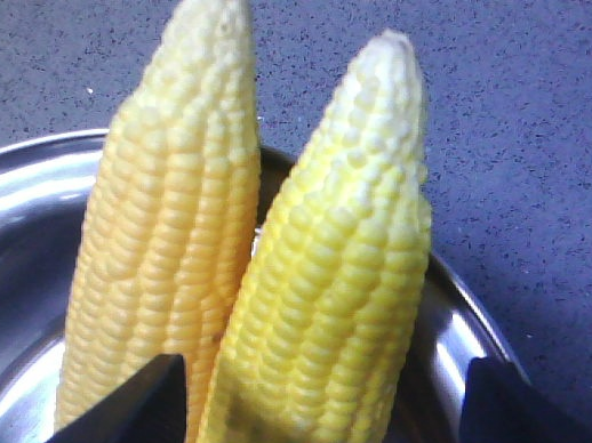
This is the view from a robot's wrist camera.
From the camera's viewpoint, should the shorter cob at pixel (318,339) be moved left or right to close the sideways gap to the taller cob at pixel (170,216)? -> Left.
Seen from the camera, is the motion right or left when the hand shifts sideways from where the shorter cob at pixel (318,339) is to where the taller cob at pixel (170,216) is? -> Left.
